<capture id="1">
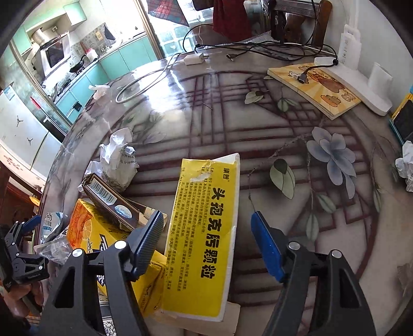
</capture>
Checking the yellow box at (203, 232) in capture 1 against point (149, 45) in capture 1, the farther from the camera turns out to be point (149, 45) in capture 1.
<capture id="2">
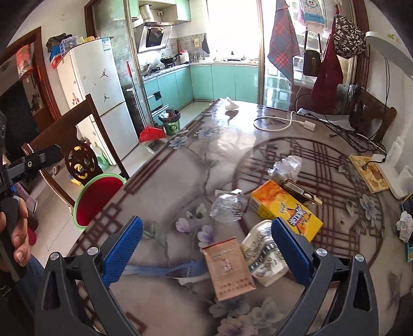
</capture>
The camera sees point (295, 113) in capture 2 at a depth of 0.565m.
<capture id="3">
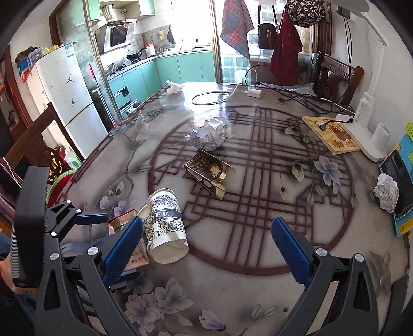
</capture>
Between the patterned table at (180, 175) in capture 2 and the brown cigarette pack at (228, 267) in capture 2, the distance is 0.232m.
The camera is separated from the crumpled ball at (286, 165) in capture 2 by 0.294m.
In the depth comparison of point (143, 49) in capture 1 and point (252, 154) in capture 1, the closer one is point (252, 154) in capture 1.
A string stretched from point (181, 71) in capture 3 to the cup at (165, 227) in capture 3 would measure 2.846m.
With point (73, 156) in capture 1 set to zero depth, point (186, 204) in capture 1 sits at -0.164m.
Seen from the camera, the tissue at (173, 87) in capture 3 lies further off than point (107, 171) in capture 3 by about 0.241m.
